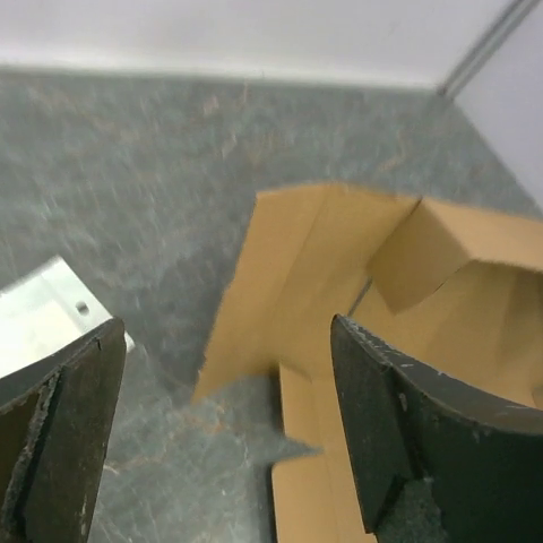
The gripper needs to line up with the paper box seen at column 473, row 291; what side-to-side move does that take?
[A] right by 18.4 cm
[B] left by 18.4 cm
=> A
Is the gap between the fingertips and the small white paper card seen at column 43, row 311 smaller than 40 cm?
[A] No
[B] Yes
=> B
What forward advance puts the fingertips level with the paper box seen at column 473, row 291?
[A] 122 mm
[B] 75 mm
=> A
